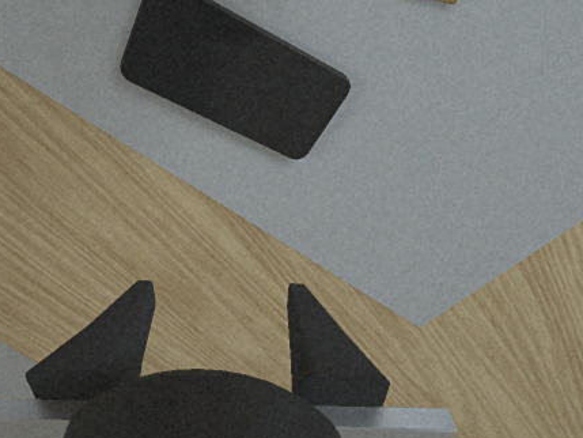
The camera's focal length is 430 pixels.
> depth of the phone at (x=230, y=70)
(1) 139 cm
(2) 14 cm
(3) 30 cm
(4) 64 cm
3
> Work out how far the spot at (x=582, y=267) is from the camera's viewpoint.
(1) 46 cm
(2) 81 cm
1
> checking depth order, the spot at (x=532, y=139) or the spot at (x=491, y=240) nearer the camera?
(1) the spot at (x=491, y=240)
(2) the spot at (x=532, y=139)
2
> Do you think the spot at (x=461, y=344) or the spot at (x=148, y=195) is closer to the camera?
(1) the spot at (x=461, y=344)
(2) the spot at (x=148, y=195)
2
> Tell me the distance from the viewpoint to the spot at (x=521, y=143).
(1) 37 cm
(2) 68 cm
1
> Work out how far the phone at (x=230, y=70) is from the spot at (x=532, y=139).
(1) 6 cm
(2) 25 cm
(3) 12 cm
2
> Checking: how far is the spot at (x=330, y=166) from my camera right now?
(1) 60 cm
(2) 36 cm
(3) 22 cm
2
